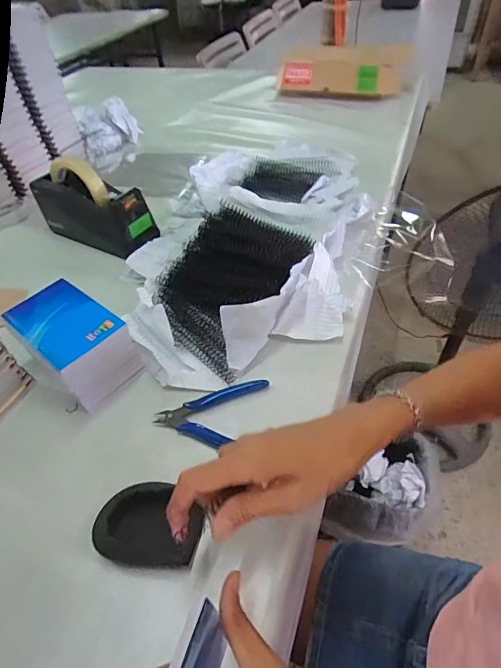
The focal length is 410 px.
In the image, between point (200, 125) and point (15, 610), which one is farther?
point (200, 125)

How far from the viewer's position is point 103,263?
619 mm

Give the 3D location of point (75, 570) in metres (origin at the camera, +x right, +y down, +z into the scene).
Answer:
(-0.146, 0.197, 0.341)

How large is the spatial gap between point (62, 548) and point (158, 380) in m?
0.18

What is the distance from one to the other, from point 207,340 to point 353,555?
31.6cm

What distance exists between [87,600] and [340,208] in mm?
563

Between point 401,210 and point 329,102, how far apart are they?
51.3 centimetres

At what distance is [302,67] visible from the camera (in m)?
0.99

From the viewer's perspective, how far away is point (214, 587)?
0.32 m

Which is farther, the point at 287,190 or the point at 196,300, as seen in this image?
the point at 287,190

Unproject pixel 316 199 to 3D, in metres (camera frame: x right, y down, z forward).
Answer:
(0.100, -0.205, 0.625)

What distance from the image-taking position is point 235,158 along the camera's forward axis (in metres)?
0.77

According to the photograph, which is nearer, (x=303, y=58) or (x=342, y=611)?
(x=342, y=611)

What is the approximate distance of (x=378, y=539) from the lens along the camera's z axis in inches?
32.40

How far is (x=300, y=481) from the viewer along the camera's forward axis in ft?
0.91

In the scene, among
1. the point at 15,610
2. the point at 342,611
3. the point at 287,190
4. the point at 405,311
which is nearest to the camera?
the point at 15,610

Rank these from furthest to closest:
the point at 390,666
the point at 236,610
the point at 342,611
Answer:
the point at 342,611 → the point at 390,666 → the point at 236,610

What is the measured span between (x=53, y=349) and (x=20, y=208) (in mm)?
432

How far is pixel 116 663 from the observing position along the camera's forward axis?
0.960 ft

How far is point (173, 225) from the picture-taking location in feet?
2.13

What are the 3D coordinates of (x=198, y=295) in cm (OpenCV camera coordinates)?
(-6.8, -5.1, 53.3)

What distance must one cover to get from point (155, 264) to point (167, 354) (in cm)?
16.5

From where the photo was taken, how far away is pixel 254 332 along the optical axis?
0.44 metres
